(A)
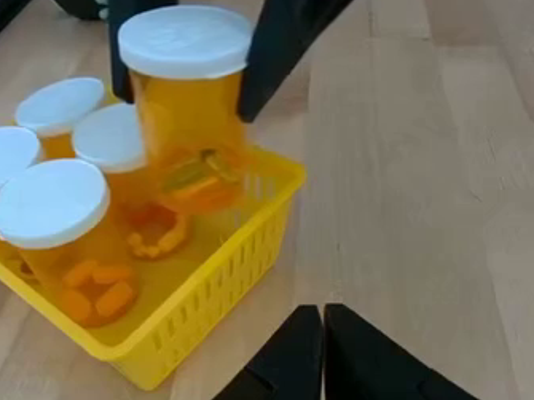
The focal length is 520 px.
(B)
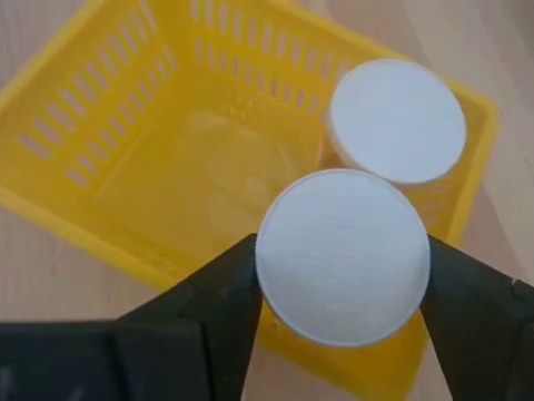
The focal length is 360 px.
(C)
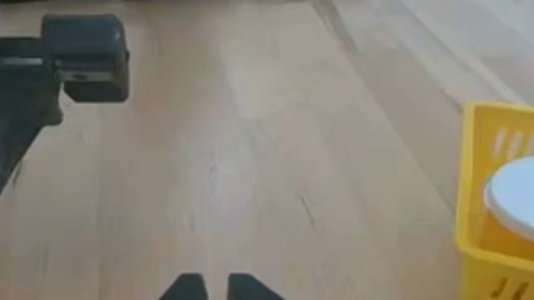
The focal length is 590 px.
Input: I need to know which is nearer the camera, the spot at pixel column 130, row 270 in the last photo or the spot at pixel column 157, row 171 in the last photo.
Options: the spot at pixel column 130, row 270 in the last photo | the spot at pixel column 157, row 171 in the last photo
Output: the spot at pixel column 130, row 270 in the last photo
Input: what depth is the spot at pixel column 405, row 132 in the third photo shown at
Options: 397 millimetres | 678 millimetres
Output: 397 millimetres
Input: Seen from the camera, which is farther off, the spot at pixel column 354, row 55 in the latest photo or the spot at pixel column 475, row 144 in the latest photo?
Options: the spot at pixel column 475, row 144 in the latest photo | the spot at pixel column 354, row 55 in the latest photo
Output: the spot at pixel column 354, row 55 in the latest photo
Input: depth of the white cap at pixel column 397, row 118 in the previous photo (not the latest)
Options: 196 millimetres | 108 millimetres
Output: 108 millimetres
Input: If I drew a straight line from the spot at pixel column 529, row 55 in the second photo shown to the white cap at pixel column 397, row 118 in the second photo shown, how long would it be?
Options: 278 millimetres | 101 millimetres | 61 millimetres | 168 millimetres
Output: 168 millimetres
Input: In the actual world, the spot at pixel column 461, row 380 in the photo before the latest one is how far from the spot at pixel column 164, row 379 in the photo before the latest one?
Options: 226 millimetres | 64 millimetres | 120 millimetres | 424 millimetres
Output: 64 millimetres
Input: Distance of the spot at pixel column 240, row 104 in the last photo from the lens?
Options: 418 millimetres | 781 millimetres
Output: 418 millimetres
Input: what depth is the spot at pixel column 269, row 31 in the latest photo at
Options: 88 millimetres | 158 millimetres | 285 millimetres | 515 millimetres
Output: 515 millimetres
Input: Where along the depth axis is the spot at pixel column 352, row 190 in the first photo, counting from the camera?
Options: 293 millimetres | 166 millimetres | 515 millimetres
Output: 293 millimetres
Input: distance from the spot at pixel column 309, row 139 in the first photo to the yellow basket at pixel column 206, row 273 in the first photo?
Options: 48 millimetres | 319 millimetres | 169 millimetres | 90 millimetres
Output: 169 millimetres
